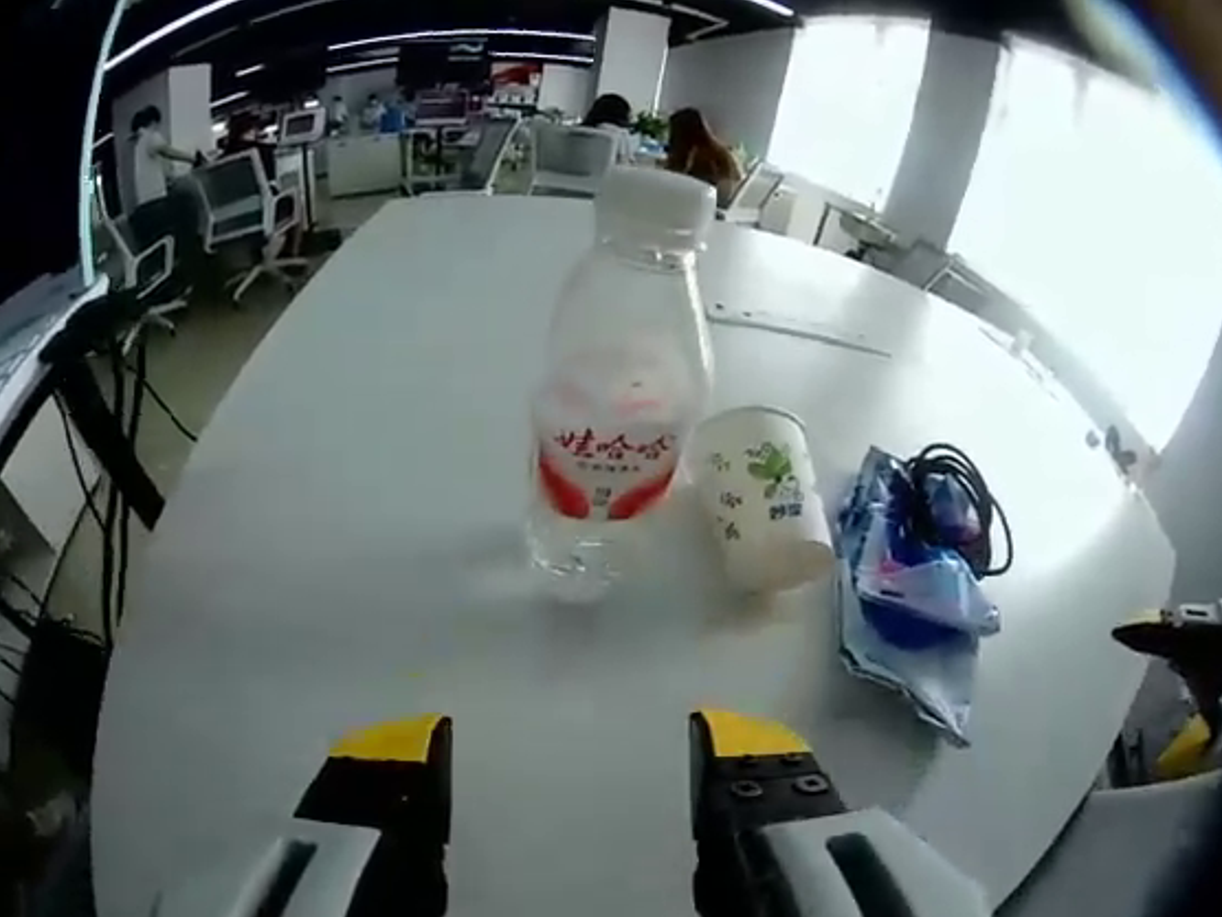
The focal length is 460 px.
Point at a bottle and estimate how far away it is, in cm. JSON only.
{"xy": [625, 388], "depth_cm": 12.3}
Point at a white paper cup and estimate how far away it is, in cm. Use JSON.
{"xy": [746, 462], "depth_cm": 21.0}
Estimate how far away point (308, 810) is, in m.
0.062
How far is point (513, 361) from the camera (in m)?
0.338
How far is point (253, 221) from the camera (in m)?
1.628
